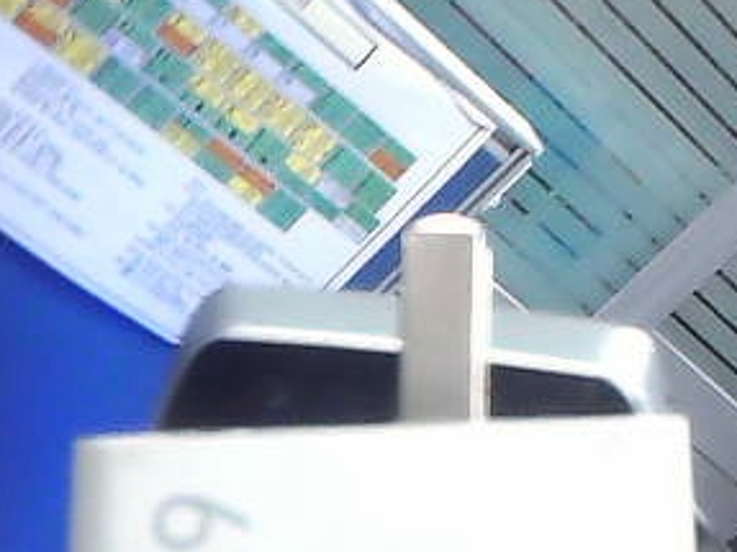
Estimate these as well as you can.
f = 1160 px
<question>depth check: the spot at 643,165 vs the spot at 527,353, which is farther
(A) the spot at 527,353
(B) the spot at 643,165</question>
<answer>B</answer>
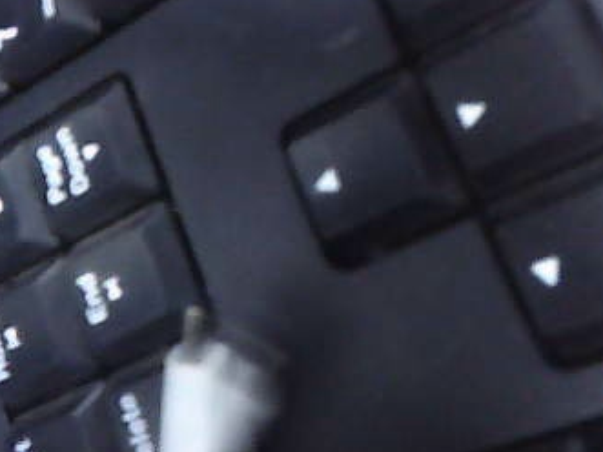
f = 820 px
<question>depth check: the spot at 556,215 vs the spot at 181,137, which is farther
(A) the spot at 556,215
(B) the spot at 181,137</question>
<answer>B</answer>
